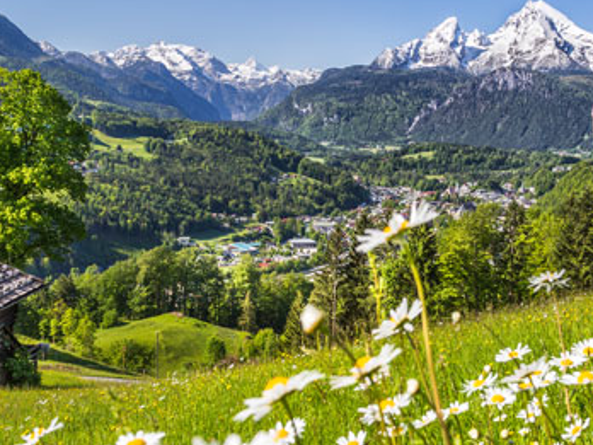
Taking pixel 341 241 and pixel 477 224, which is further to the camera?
pixel 477 224

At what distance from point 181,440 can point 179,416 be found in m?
0.98

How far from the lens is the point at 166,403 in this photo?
7364 millimetres

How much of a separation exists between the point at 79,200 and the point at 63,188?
125 centimetres

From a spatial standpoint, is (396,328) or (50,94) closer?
(396,328)

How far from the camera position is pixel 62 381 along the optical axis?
77.8ft

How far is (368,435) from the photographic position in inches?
76.9

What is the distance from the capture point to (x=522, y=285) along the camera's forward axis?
1765 inches

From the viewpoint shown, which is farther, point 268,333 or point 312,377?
point 268,333

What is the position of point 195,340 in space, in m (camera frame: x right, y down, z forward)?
(-12.15, 13.98, 68.63)

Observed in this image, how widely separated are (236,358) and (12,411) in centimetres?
422

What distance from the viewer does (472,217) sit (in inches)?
2926

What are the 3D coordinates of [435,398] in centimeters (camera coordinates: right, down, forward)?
(17, 21, 70)

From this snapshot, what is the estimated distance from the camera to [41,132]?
21555mm

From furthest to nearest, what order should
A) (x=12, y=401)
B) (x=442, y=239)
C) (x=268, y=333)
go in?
(x=268, y=333)
(x=442, y=239)
(x=12, y=401)

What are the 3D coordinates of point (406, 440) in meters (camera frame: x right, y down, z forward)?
(0.54, 1.06, 2.81)

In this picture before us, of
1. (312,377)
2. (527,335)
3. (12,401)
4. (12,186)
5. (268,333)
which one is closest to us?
(312,377)

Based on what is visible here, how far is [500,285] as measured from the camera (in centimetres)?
5293

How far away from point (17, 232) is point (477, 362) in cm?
1930

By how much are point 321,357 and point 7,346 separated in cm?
1732

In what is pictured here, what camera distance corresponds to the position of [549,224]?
69.9 meters

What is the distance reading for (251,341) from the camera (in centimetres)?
6767

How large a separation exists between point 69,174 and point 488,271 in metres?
41.5
